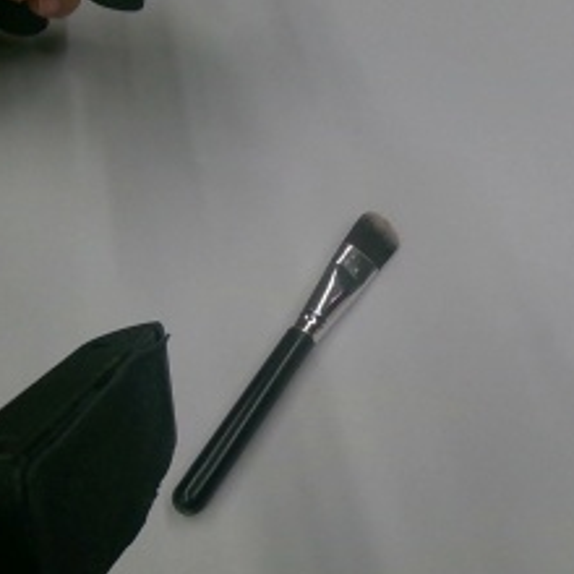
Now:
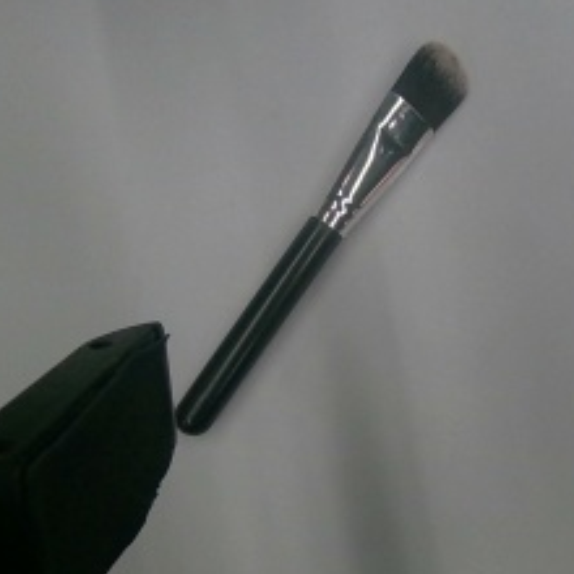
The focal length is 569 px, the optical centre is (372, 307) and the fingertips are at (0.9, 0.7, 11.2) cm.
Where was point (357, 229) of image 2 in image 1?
[326, 337]
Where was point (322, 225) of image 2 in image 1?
[297, 332]
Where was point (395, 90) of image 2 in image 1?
[346, 241]
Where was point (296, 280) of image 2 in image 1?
[279, 372]
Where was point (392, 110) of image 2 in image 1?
[345, 252]
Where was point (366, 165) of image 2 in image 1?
[329, 287]
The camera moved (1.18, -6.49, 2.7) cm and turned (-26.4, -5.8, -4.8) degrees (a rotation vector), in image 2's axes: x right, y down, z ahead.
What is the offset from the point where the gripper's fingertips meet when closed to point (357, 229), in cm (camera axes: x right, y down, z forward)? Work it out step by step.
Same point in image 1: (326, 337)
Lens distortion: small
Without the rotation = (326, 337) rotated by (26.4, 5.8, 4.8) degrees = (392, 60)
Shift in y = 60 - 229 = -169 px
Pixels from centre = 60 - 307 = -247 px
Depth = (focal length * move down - pixels from centre * move ahead) / shift = (569 * (-6.49) - (-247) * 2.7) / (-169) = (-3692.81 - (-666.9)) / (-169) = -3025.91 / (-169) = 17.9 cm
Right of the camera = (x - centre x) * depth / focal length = (357 - 372) * 17.9 / 569 = -0.5 cm
Down from the camera = (y - centre y) * depth / focal length = (229 - 307) * 17.9 / 569 = -2.5 cm
Offset = (right, down, depth) - fingertips = (-0.5, -2.5, 17.9) - (0.9, 0.7, 11.2) = (-1.4, -3.2, 6.7) cm
Would the fingertips close on that exact spot? no
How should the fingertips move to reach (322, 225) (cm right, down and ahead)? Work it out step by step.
Same point in image 1: (297, 332)
Lens distortion: small
Without the rotation = (297, 332) rotated by (26.4, 5.8, 4.8) degrees = (362, 51)
Shift in y = 51 - 225 = -174 px
Pixels from centre = 51 - 307 = -256 px
Depth = (focal length * move down - pixels from centre * move ahead) / shift = (569 * (-6.49) - (-256) * 2.7) / (-174) = (-3692.81 - (-691.2)) / (-174) = -3001.61 / (-174) = 17.3 cm
Right of the camera = (x - centre x) * depth / focal length = (322 - 372) * 17.3 / 569 = -1.5 cm
Down from the camera = (y - centre y) * depth / focal length = (225 - 307) * 17.3 / 569 = -2.5 cm
Offset = (right, down, depth) - fingertips = (-1.5, -2.5, 17.3) - (0.9, 0.7, 11.2) = (-2.4, -3.2, 6.1) cm
Would the fingertips close on that exact spot? no
